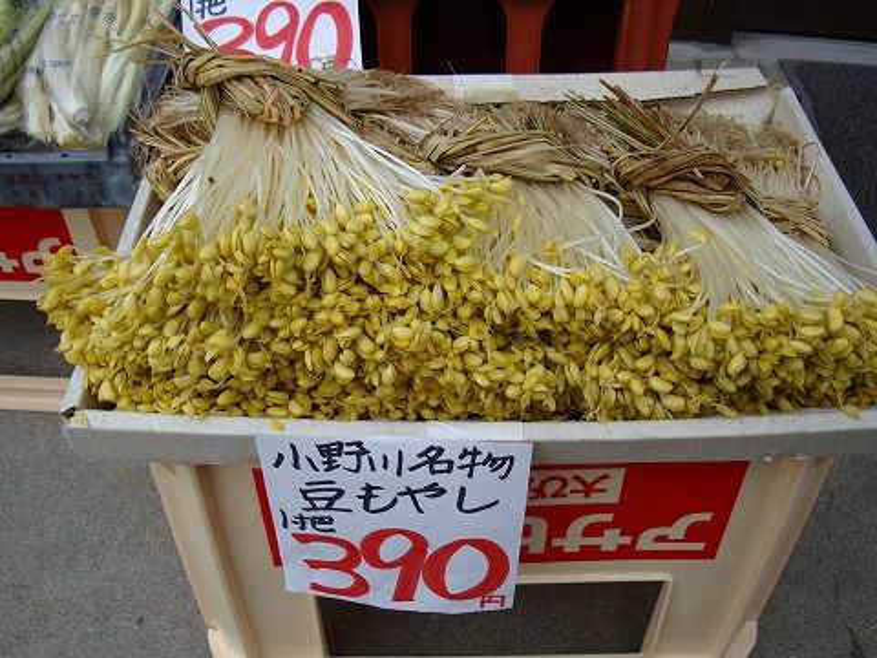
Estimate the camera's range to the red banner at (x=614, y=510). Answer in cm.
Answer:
95.7 cm.
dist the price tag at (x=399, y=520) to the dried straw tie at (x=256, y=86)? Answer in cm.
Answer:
31.9 cm.
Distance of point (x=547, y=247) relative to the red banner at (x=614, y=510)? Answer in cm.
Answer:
21.0 cm.
